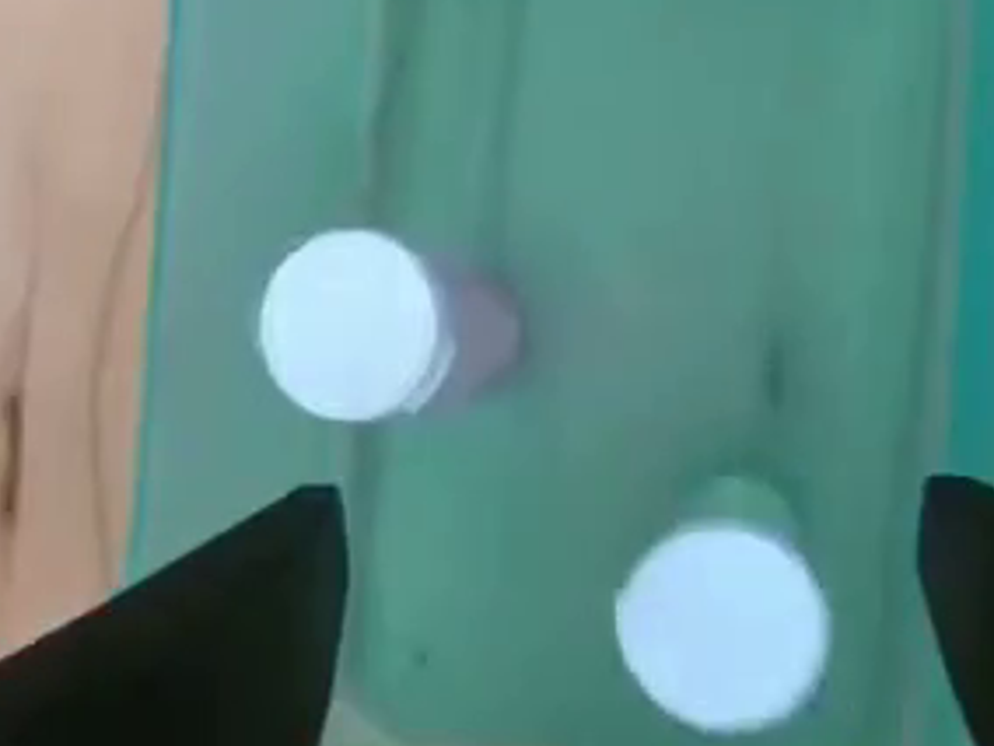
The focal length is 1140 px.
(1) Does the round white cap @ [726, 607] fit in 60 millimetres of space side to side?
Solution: Yes
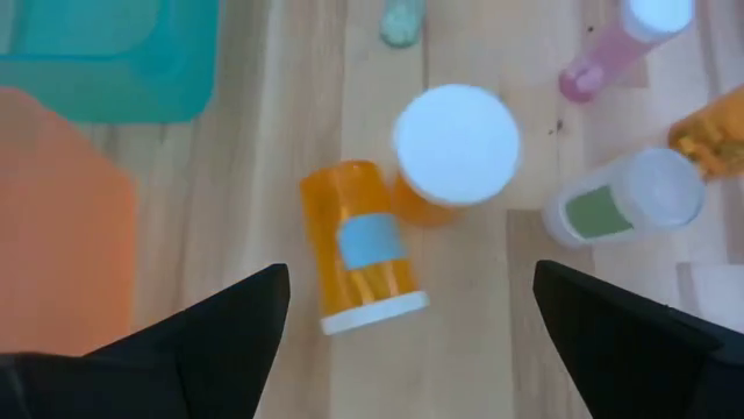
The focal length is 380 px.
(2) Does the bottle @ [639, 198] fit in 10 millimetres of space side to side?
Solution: No
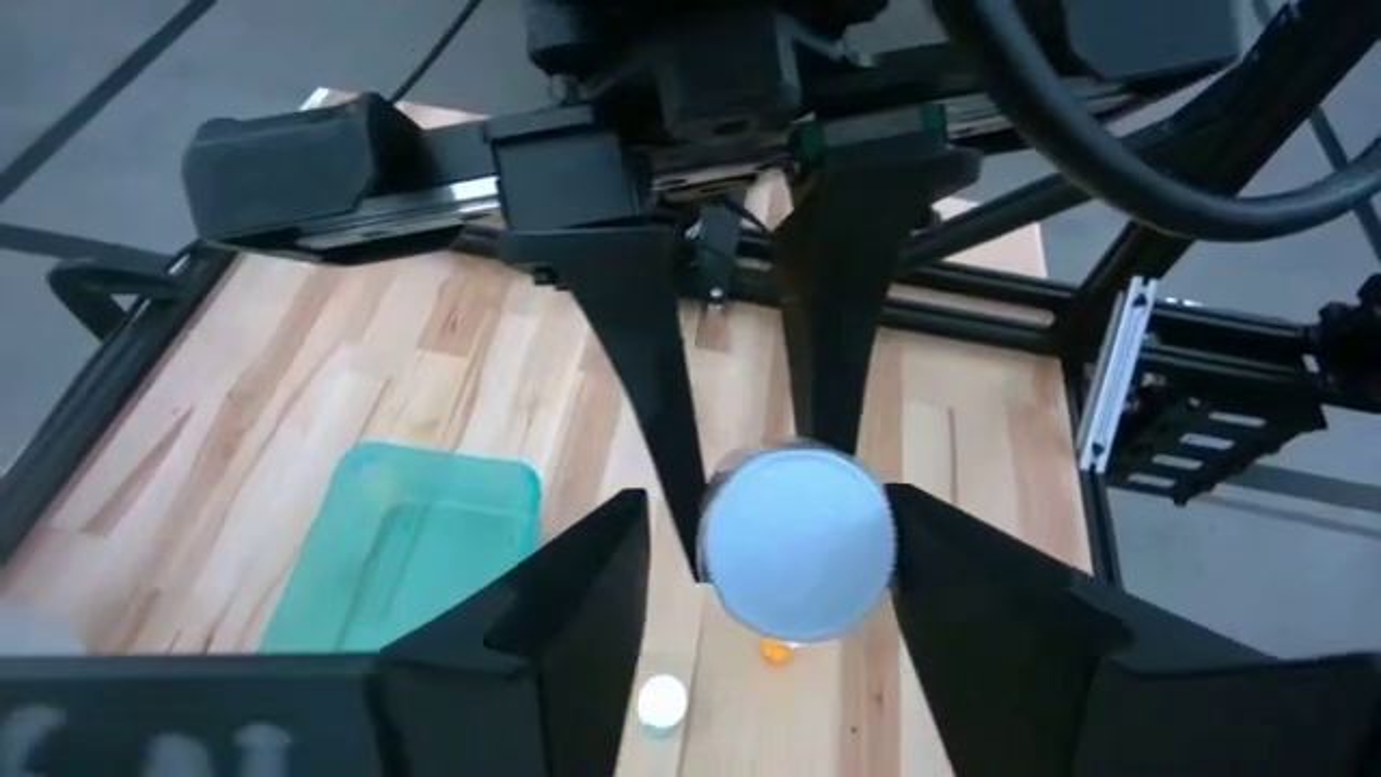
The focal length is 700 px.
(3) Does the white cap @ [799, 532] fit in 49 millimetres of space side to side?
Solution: Yes
